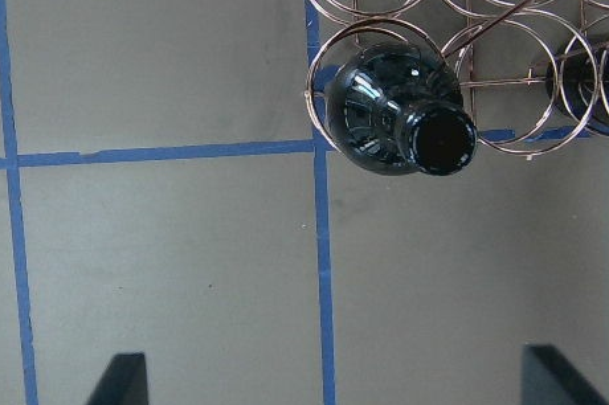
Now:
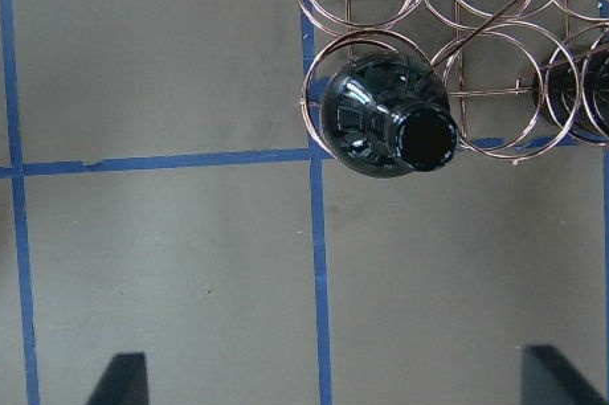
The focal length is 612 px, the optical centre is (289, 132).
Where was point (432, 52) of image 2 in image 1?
[442, 41]
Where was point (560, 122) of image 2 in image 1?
[576, 115]
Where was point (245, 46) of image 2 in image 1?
[247, 34]
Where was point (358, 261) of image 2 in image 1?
[363, 256]
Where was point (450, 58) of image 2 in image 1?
[463, 49]
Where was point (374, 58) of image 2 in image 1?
[383, 50]
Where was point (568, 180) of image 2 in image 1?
[581, 174]
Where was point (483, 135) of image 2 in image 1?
[493, 127]
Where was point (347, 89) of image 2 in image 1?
[355, 82]
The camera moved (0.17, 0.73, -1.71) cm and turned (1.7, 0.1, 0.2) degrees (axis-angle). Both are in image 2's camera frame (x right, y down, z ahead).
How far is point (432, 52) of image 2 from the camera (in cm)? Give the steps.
In image 1: (442, 41)
Lens distortion: small
Corrected for the turn = (442, 41) rotated by (-1.7, -0.1, -0.2) degrees = (440, 59)
Disparity in x = 440 - 432 = 8 px, too small to triangulate
Depth by eye: about 49.6 cm
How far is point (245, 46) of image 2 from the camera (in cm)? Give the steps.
In image 1: (247, 34)
Lens distortion: small
Corrected for the turn = (247, 34) rotated by (-1.7, -0.1, -0.2) degrees = (246, 53)
Disparity in y = 53 - 46 = 7 px, too small to triangulate
Depth by eye: about 49.7 cm
